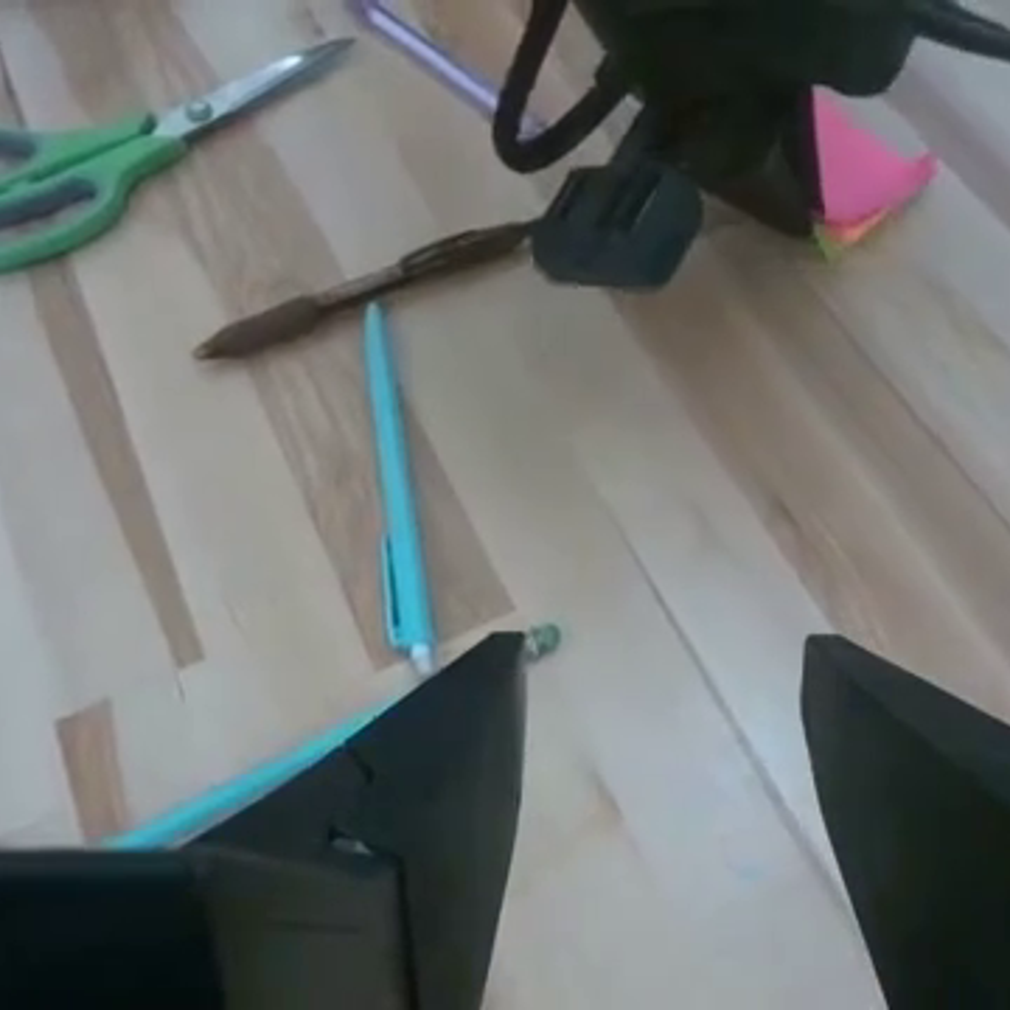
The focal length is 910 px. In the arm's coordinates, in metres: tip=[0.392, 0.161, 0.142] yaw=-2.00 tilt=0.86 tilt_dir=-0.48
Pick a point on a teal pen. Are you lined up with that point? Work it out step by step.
Teal pen: at (399, 548)
Going straight down, the gripper lands at: (581, 855)
Offset right in the image ≈ -0.058 m
Offset up in the image ≈ 0.090 m
Image right, in the arm's axes = (cos(yaw), sin(yaw)) = (cos(-2.00), sin(-2.00)) = (-0.416, -0.909)
Image up, in the arm's axes = (-sin(yaw), cos(yaw)) = (0.909, -0.416)
Move = offset right × image right + offset up × image up = -0.058 × (-0.416, -0.909) + 0.090 × (0.909, -0.416) = (0.106, 0.015) m
Target = tip + move = (0.392, 0.161) + (0.106, 0.015) = (0.498, 0.176) m
Length of the move = √(0.106² + 0.015²) = 0.107 m
Lined up (within 0.02 m)? 0.107 ≥ 0.02, so no
